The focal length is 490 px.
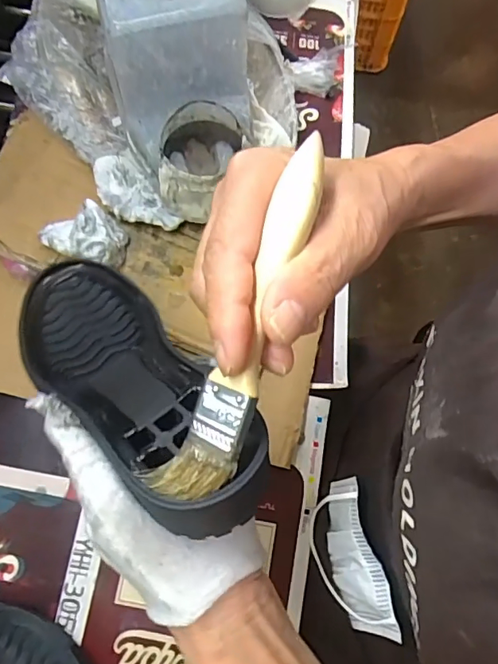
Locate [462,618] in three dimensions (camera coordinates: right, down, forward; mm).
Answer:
(78, 104, 179)

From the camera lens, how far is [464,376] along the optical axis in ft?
0.614

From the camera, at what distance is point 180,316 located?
388mm

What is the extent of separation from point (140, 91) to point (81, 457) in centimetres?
28.0

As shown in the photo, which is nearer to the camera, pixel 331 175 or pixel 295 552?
pixel 331 175

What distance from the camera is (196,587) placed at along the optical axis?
0.203 metres

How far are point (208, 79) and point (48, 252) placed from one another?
18.6cm

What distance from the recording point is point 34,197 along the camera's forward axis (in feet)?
1.388

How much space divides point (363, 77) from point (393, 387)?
51.78 inches

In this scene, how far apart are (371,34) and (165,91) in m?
1.282

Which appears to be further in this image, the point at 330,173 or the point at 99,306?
the point at 99,306

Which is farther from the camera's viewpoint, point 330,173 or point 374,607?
point 374,607

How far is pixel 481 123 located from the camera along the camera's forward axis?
0.952 feet

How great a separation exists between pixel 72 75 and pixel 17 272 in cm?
19.8

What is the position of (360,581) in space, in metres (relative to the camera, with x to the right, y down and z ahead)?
(0.069, 0.154, 0.304)

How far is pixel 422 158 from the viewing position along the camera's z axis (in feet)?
0.778

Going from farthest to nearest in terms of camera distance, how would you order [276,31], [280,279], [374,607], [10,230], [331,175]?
[276,31]
[10,230]
[374,607]
[331,175]
[280,279]

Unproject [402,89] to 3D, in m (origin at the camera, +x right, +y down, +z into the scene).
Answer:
(0.456, -0.717, 1.458)

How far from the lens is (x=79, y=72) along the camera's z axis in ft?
1.483

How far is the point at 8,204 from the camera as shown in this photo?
0.419 m

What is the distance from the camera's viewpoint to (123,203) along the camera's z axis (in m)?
0.407

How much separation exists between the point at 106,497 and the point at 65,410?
4.4 cm

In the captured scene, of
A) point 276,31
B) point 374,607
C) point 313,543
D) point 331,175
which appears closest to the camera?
point 331,175
